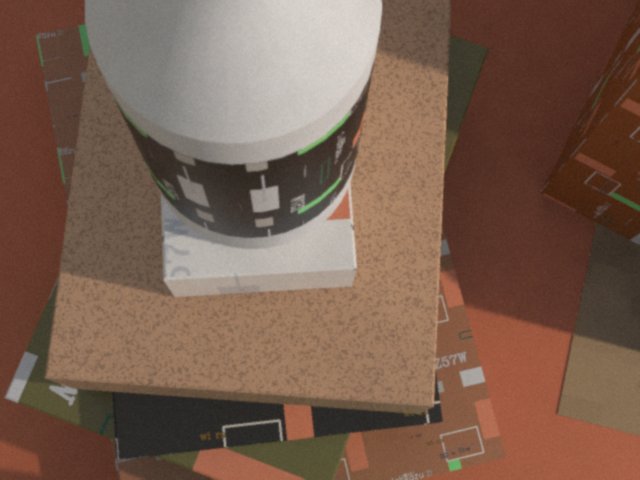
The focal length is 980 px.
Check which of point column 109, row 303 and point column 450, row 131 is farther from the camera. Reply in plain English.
In terms of distance to the camera, between point column 109, row 303 and point column 450, row 131 the larger belongs to point column 450, row 131.
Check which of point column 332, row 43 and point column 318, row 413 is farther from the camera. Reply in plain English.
In terms of distance to the camera, between point column 332, row 43 and point column 318, row 413 the larger belongs to point column 318, row 413.
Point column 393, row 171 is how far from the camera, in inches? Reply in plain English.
Point column 393, row 171 lies at roughly 13.4 inches from the camera.
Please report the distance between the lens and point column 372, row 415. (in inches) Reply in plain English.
Relative to the camera, point column 372, row 415 sits at a depth of 14.3 inches.
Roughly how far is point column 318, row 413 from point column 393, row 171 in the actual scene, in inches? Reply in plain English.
distance from point column 318, row 413 to point column 393, row 171 is roughly 3.7 inches
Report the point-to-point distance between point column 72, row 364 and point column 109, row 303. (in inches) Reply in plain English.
The estimated distance from point column 109, row 303 to point column 72, row 364 is 0.9 inches.
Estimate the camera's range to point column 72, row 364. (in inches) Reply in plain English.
Point column 72, row 364 appears at a camera distance of 12.7 inches.
